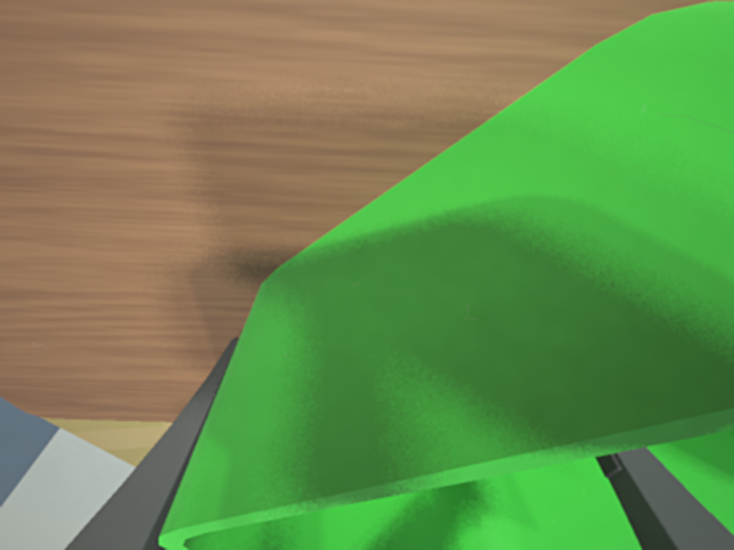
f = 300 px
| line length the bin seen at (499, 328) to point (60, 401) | 208 millimetres |
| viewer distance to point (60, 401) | 148 millimetres |
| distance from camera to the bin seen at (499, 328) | 33 millimetres |
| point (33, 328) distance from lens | 111 millimetres |
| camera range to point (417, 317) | 41 millimetres |
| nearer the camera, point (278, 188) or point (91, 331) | point (278, 188) |
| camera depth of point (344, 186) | 74 millimetres |
